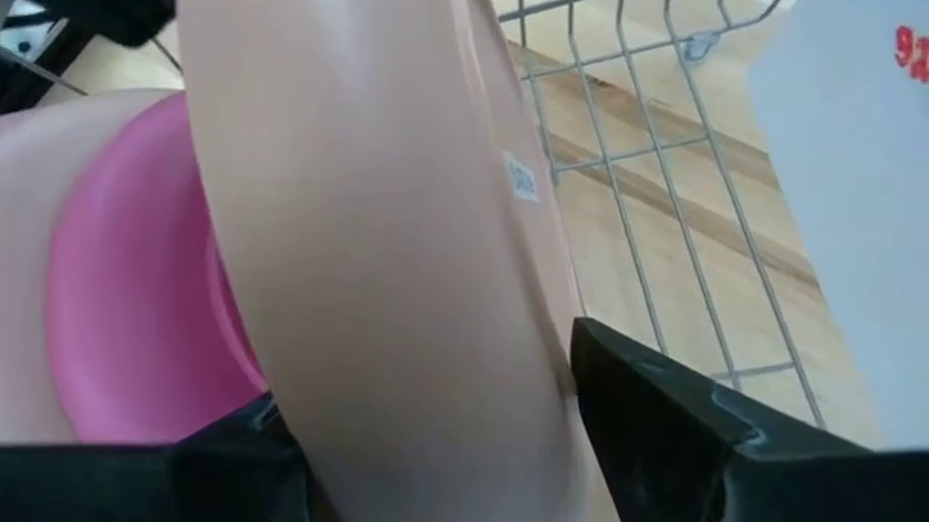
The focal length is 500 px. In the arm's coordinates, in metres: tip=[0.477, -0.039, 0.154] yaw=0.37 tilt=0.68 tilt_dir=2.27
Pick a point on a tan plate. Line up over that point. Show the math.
Tan plate: at (394, 255)
Where the gripper would land: (485, 336)
Offset right in the image ≈ -0.004 m
Offset up in the image ≈ 0.006 m
Image right, in the arm's axes = (cos(yaw), sin(yaw)) = (cos(0.37), sin(0.37)) = (0.932, 0.362)
Image up, in the arm's axes = (-sin(yaw), cos(yaw)) = (-0.362, 0.932)
Move = offset right * image right + offset up * image up = -0.004 * (0.932, 0.362) + 0.006 * (-0.362, 0.932) = (-0.006, 0.004) m
Target = tip + move = (0.477, -0.039) + (-0.006, 0.004) = (0.471, -0.035) m
Length of the move = sqrt((-0.006)^2 + 0.004^2) = 0.007 m
Lined up before the move (within 0.02 m)? 0.007 < 0.02, so yes
